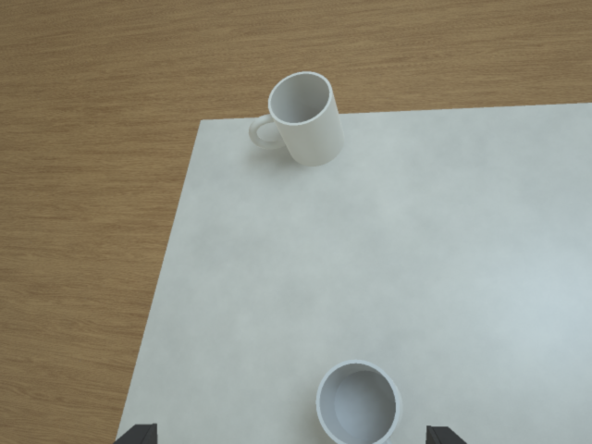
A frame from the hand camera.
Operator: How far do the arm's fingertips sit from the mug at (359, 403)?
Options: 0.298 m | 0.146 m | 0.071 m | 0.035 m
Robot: 0.298 m
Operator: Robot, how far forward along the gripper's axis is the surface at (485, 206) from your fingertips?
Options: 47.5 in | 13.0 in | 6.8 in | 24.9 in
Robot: 13.0 in
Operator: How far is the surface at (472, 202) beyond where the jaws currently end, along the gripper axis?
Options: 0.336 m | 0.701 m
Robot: 0.336 m
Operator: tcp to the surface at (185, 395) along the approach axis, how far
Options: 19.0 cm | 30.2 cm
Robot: 30.2 cm
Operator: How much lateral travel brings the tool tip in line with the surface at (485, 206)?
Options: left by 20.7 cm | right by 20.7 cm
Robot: right by 20.7 cm
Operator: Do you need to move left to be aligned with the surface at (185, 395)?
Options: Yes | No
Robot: Yes
